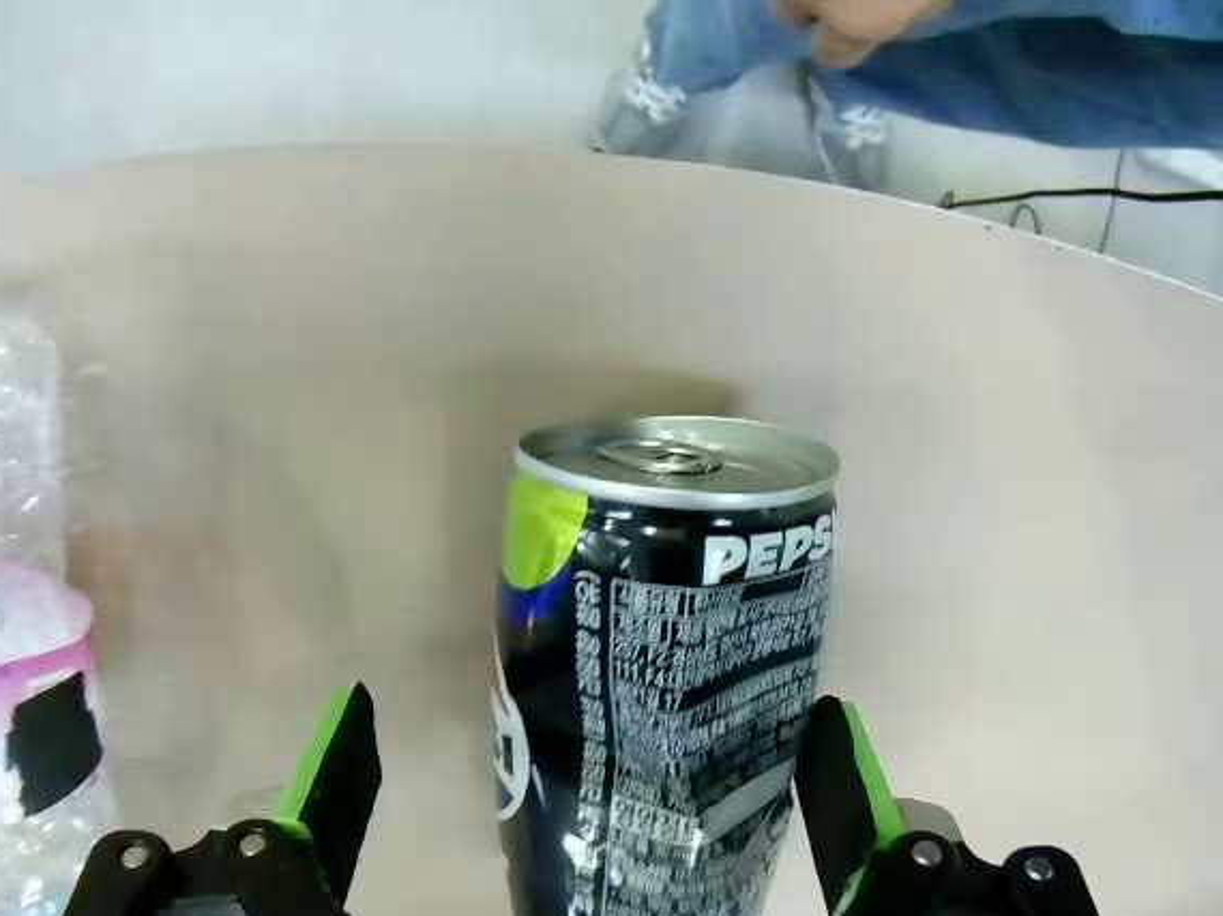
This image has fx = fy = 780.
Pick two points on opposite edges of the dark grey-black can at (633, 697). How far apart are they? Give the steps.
True size ≈ 5.2 cm
Edge pixels: (497, 690), (812, 707)
Size in the image = √((812 − 497)² + (707 − 690)²) = 315 px
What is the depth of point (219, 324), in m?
0.135
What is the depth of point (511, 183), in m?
0.128
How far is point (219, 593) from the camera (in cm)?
15.3
